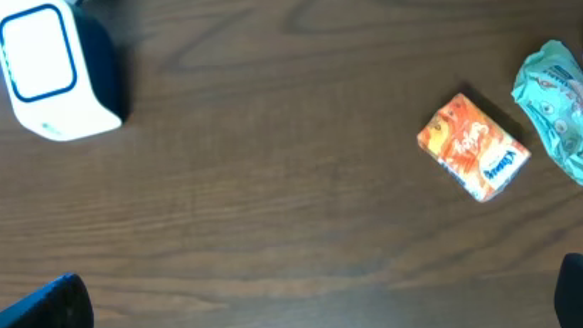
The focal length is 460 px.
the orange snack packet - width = 5.1 centimeters.
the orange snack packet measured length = 7.5 centimeters.
